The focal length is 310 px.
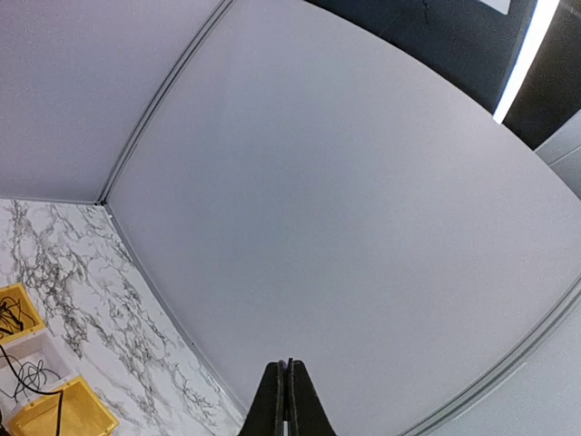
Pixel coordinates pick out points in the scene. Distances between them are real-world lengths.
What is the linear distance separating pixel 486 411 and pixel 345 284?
0.403 m

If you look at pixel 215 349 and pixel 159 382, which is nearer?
pixel 159 382

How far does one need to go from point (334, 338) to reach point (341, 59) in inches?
25.49

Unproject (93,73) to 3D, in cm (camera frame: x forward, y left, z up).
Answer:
(73.2, 55.1, 41.4)

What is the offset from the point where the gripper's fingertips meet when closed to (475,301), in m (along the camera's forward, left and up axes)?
(0.433, -0.381, -0.118)

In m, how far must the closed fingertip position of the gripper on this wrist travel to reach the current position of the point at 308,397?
0.024

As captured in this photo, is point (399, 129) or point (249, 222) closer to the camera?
point (399, 129)

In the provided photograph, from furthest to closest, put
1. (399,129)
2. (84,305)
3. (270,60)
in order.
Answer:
1. (270,60)
2. (84,305)
3. (399,129)

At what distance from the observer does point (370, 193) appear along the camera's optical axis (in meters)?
0.639

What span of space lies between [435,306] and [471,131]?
0.363m

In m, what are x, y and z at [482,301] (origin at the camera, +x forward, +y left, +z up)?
(0.519, -0.396, -0.170)

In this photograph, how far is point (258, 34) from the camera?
2.598ft

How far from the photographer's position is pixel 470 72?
3134mm

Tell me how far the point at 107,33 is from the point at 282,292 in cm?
84.2

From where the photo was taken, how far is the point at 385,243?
620 mm

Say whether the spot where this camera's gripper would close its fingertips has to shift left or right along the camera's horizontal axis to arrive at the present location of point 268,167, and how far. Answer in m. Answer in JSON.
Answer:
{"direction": "left", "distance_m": 0.037}

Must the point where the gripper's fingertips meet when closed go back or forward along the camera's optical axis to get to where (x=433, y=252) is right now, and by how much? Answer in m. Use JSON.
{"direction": "forward", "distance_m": 0.480}

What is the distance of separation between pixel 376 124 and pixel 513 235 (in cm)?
37.0

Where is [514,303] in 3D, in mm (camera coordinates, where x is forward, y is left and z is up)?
(487, -459, -175)

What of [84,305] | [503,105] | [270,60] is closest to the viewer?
[84,305]

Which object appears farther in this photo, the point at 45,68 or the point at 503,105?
the point at 503,105

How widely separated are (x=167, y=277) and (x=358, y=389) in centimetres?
62.5

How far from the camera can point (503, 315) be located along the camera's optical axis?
0.496 m

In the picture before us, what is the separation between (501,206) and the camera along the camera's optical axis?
0.511 m

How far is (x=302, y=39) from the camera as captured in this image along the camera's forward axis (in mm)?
728

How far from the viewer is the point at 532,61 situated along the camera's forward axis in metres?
1.393

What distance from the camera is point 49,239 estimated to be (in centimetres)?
72.8
